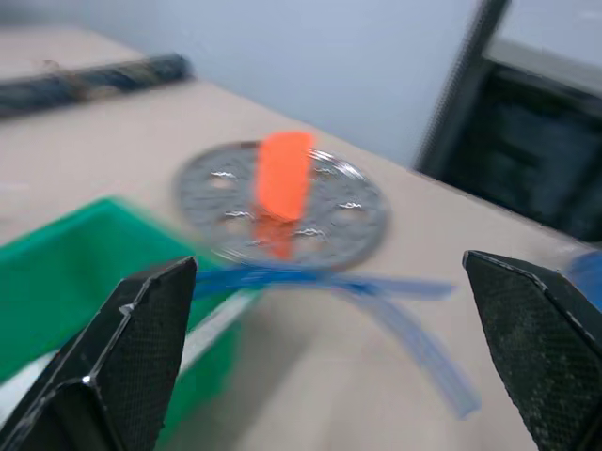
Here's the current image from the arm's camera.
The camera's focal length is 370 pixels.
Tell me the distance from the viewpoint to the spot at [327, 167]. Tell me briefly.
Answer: From the lens, the spot at [327, 167] is about 0.432 m away.
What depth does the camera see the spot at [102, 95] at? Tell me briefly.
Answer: Seen from the camera, the spot at [102, 95] lies at a depth of 0.489 m.
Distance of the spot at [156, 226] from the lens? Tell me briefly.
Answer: Measured from the camera, the spot at [156, 226] is 0.217 m away.
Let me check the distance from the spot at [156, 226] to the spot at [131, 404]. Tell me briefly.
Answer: From the spot at [156, 226] to the spot at [131, 404] it is 0.165 m.
